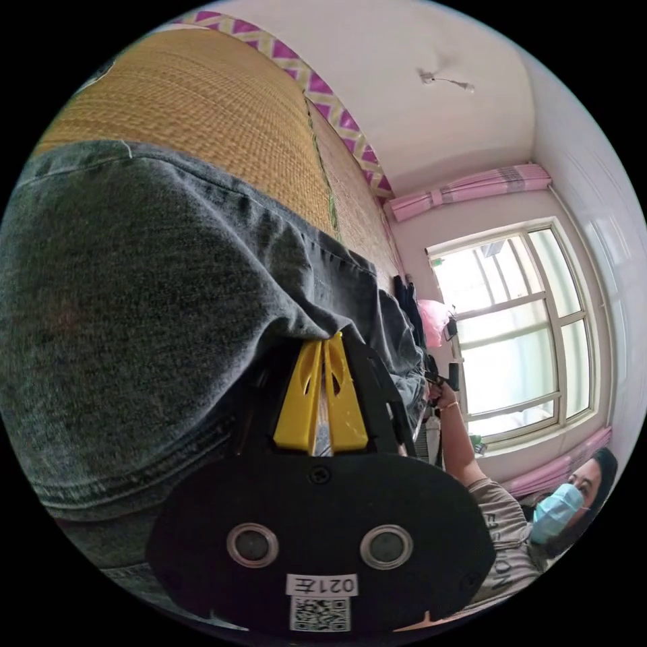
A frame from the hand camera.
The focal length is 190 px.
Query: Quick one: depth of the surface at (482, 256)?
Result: Estimated at 1.34 metres.
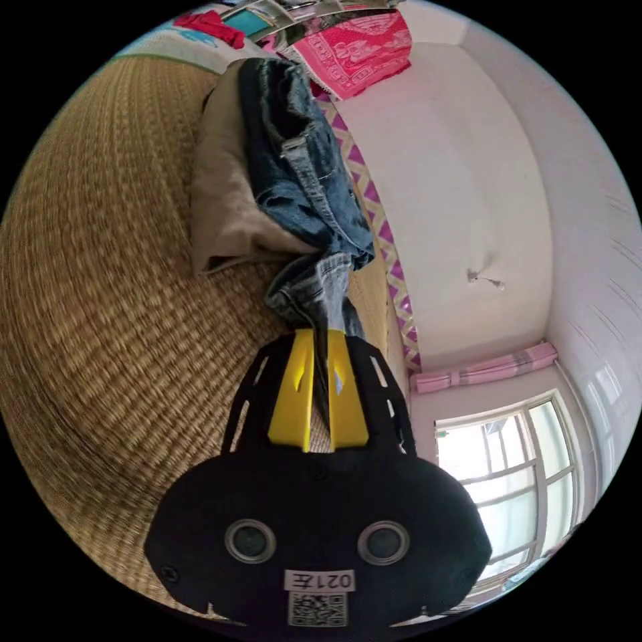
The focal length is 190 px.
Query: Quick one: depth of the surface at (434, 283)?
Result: Estimated at 1.61 metres.
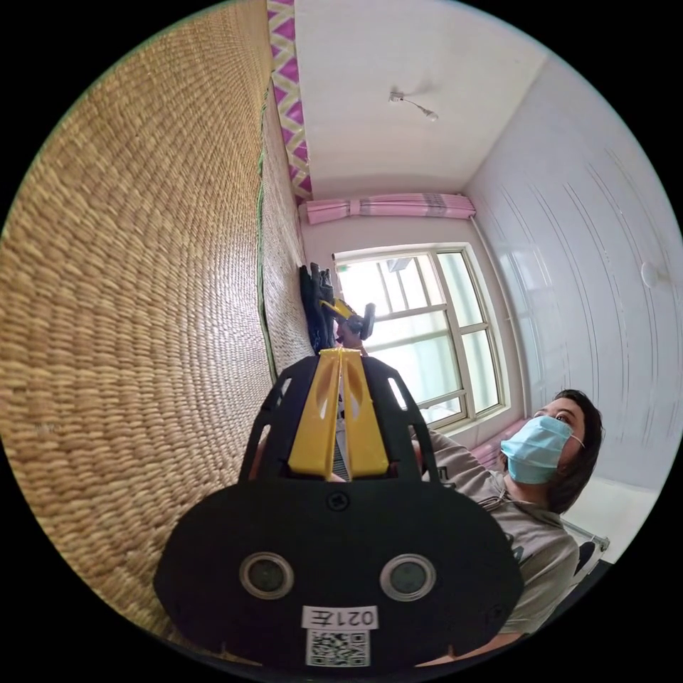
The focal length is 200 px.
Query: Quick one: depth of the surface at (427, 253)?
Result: Estimated at 1.94 metres.
